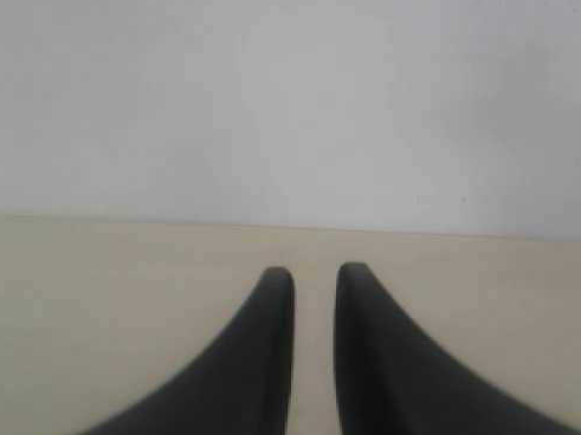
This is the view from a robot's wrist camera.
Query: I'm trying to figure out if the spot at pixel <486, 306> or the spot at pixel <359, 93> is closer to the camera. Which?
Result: Out of the spot at pixel <486, 306> and the spot at pixel <359, 93>, closest to the camera is the spot at pixel <486, 306>.
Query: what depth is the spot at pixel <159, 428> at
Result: Relative to the camera, the spot at pixel <159, 428> sits at a depth of 6cm.
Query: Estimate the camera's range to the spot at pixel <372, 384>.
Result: The depth of the spot at pixel <372, 384> is 8cm.
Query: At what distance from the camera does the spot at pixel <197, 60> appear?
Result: In this image, the depth of the spot at pixel <197, 60> is roughly 64cm.
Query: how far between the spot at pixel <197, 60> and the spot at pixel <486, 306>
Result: As the crow flies, the spot at pixel <197, 60> to the spot at pixel <486, 306> is 39cm.
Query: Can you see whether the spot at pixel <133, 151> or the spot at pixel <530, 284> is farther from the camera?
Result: Seen from the camera, of the spot at pixel <133, 151> and the spot at pixel <530, 284> the further one is the spot at pixel <133, 151>.
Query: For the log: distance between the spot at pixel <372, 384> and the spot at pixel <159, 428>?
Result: The estimated distance from the spot at pixel <159, 428> to the spot at pixel <372, 384> is 3cm.
